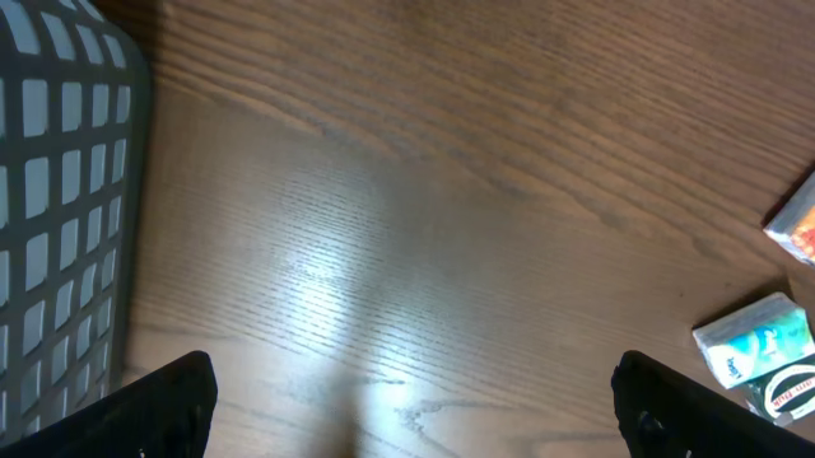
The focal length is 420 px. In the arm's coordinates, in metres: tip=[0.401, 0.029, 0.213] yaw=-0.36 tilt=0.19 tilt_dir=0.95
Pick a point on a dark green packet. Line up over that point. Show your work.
Dark green packet: at (779, 393)
Spot straight below the gripper: (393, 197)
Gap right in the image ≈ 0.328 m
Gap up in the image ≈ -0.164 m
Image right, in the arm's axes = (cos(yaw), sin(yaw)) = (cos(-0.36), sin(-0.36)) = (0.936, -0.352)
Image up, in the arm's axes = (-sin(yaw), cos(yaw)) = (0.352, 0.936)
Move = gap right × image right + gap up × image up = 0.328 × (0.936, -0.352) + (-0.164) × (0.352, 0.936) = (0.249, -0.269) m
Target = tip + move = (0.401, 0.029) + (0.249, -0.269) = (0.650, -0.240) m
Length of the move = √(0.249² + (-0.269)²) = 0.367 m
Lined up already (within 0.02 m)? 0.367 ≥ 0.02, so no
